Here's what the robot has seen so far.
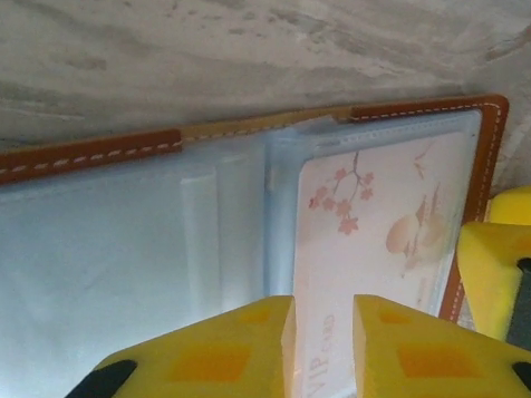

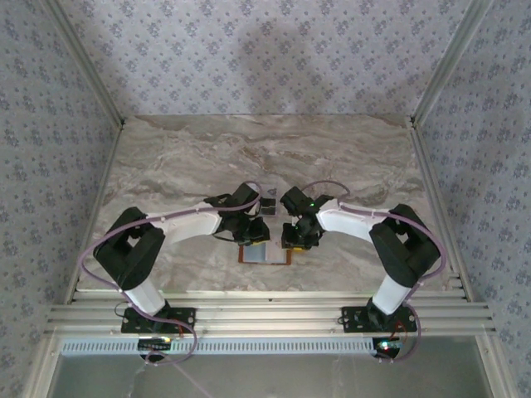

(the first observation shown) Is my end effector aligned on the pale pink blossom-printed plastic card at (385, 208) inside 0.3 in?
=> No
